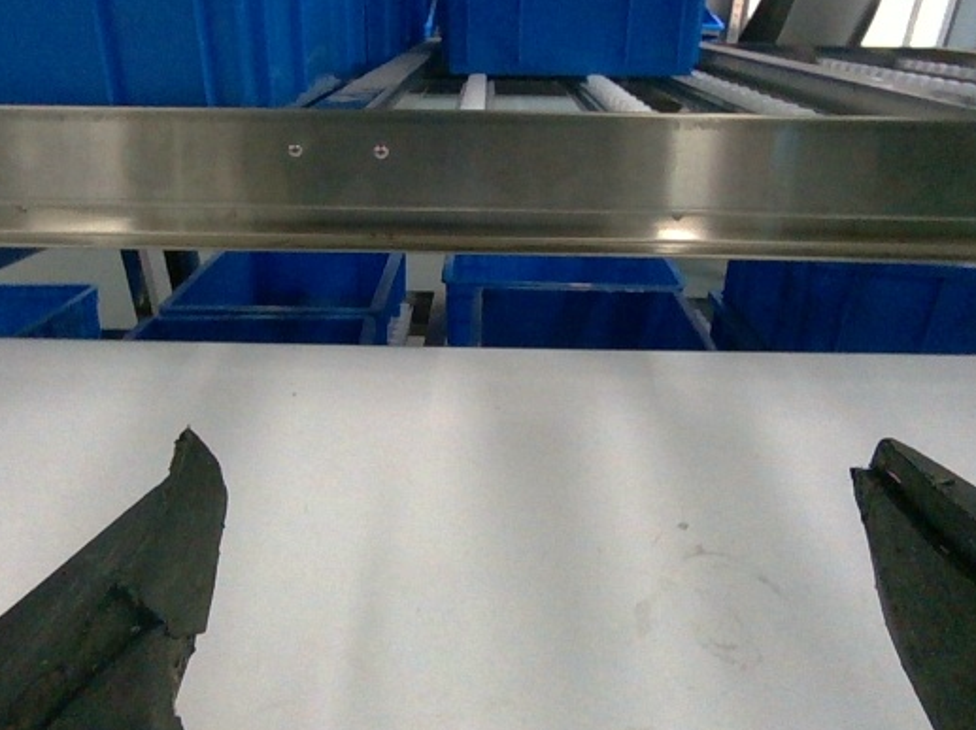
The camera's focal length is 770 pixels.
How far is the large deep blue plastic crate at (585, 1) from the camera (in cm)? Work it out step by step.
Actual size ≈ 31.6 cm
Edges: (441, 0), (702, 3)
Size in pixels = √((702 − 441)² + (3 − 0)²) = 261 px
Distance from the camera = focal length × actual size / size in pixels = 770 × 31.6 / 261 = 93.2 cm
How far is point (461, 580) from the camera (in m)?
0.407
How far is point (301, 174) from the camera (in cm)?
52.4
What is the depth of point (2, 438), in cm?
50.5
